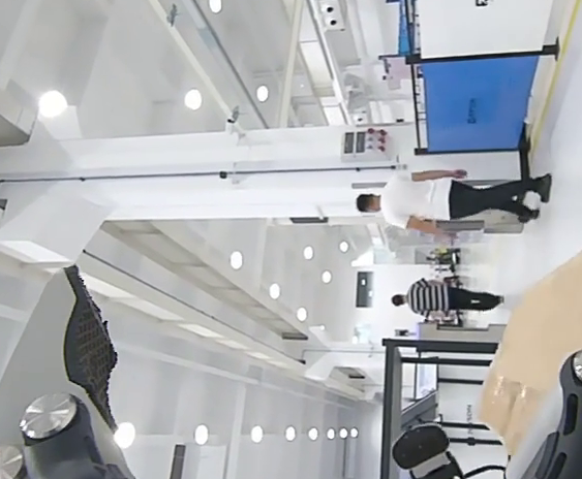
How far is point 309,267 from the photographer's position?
667.7cm

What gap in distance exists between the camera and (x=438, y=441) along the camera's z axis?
1.600 ft

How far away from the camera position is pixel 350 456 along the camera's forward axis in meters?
7.096

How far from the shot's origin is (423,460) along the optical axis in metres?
0.492
